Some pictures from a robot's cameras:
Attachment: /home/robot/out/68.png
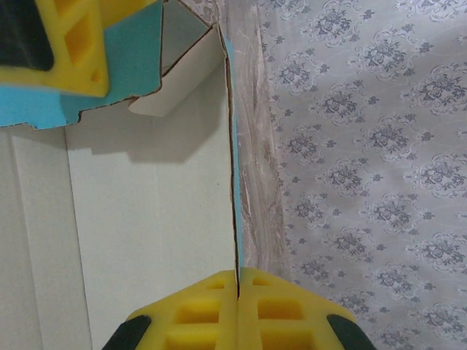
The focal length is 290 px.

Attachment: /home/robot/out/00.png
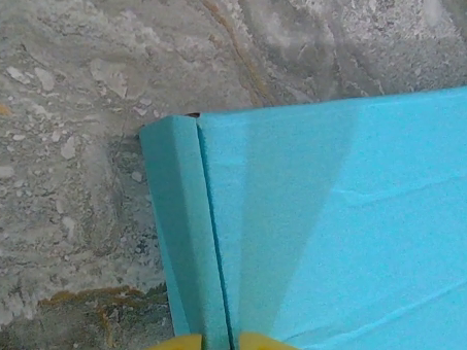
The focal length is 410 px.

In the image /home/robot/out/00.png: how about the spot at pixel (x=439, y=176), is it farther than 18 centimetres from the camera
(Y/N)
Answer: N
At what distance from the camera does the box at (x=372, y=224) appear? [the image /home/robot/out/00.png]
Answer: 11.0 centimetres
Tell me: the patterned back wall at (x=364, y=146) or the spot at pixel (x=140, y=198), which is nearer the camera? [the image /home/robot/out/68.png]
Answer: the spot at pixel (x=140, y=198)
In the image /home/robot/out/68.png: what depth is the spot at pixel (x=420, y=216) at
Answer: 41.9 centimetres
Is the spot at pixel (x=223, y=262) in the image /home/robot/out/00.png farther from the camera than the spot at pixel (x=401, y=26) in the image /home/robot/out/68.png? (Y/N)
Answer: N
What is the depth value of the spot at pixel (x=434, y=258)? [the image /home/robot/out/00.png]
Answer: 12.5 centimetres
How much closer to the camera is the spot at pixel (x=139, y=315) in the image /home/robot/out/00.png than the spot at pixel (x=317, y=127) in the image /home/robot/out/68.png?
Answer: 35.4 centimetres
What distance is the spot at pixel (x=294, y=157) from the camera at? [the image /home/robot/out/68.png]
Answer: 49.1 centimetres
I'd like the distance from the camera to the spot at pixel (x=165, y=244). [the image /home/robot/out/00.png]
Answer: 10.1 centimetres
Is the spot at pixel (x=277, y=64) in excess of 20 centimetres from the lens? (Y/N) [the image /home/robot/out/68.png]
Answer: Y
